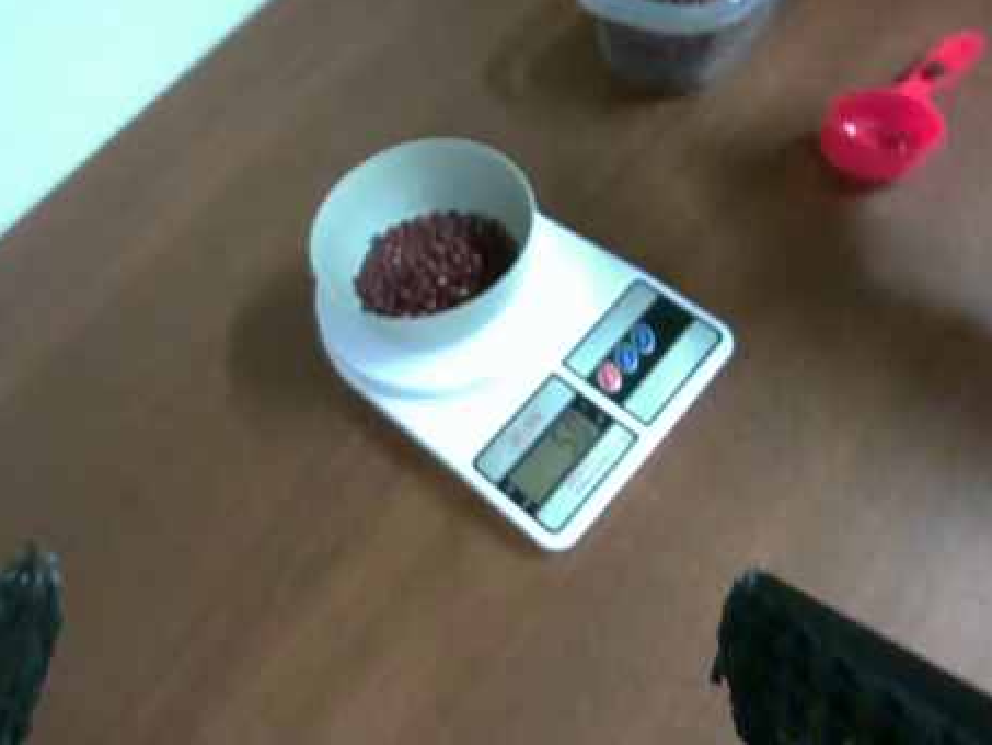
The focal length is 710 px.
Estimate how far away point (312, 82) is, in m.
0.60
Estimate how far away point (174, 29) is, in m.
0.62
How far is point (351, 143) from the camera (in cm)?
54.7
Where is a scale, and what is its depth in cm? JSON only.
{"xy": [544, 404], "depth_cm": 37.4}
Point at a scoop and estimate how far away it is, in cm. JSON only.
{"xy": [885, 128], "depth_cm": 41.4}
